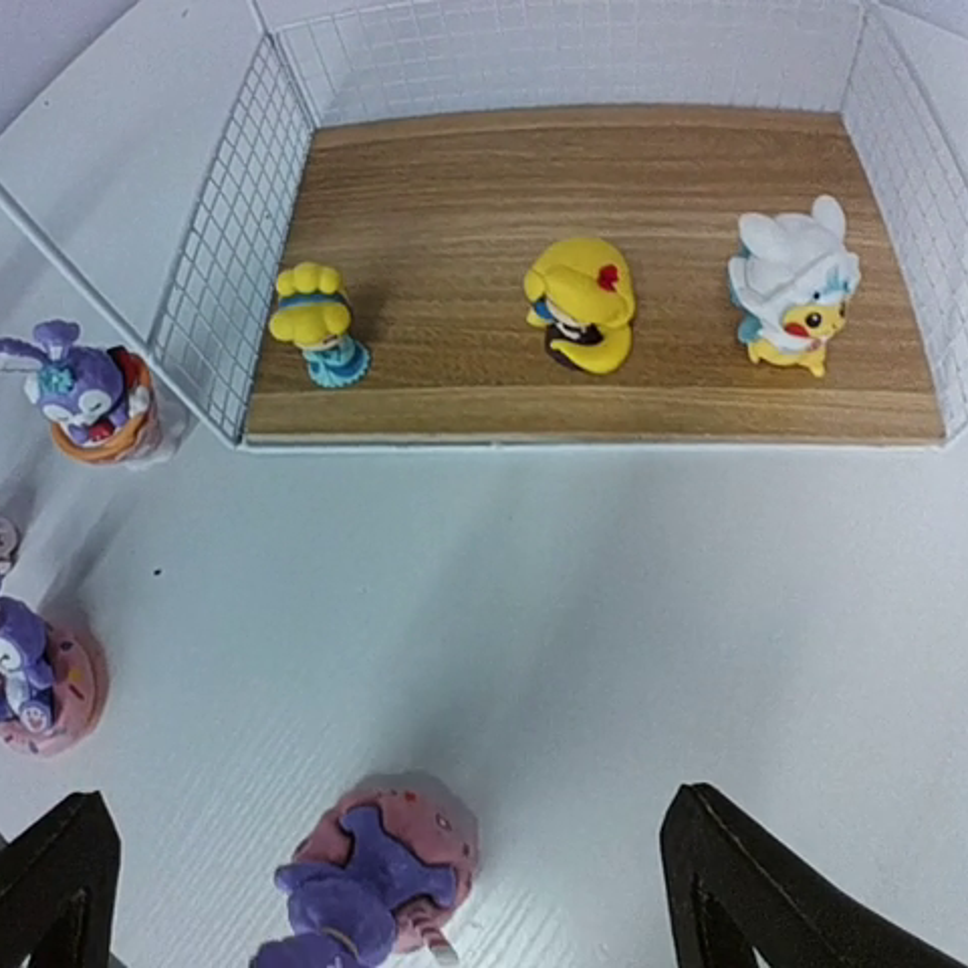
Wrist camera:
[request] Which way would a fan aimed from the yellow toy at <311, 317> at the figurine at <795, 273> push the air, right or left as seen by the camera?
[reply] right
[request] To centre the figurine at <795, 273> by trimming the frame, which side should I trim, left or right?
[reply] left
[request] If the robot turned its wrist camera as little as possible so that the yellow toy at <311, 317> ended up dead centre, would it turn right or left?
[reply] left
